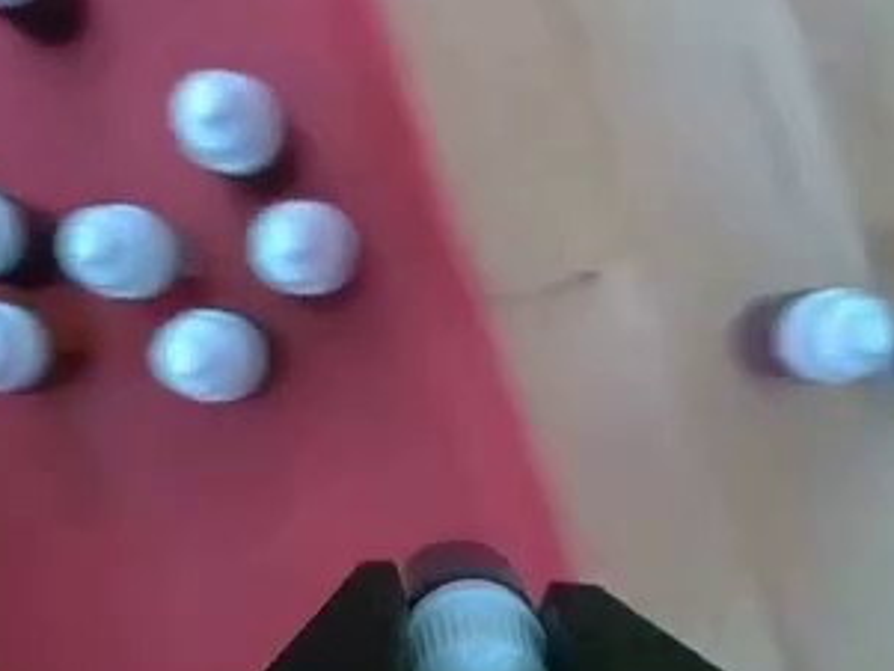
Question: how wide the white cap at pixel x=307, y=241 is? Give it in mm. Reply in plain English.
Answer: It's about 21 mm across.

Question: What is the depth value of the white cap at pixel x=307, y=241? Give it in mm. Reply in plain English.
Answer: That's 169 mm.

